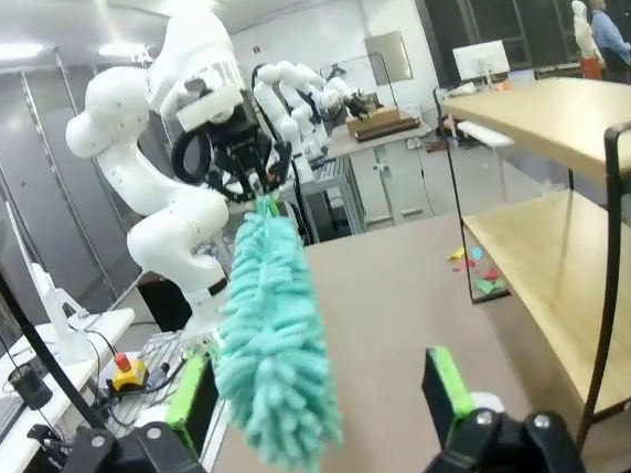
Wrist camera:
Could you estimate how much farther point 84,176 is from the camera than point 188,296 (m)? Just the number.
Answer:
2.75
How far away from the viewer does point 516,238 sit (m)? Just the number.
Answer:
0.47
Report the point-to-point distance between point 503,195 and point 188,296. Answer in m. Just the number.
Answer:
2.81
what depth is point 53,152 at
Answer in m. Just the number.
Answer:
3.21
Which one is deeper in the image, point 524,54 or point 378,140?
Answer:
point 524,54
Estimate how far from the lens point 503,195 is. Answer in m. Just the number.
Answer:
2.97
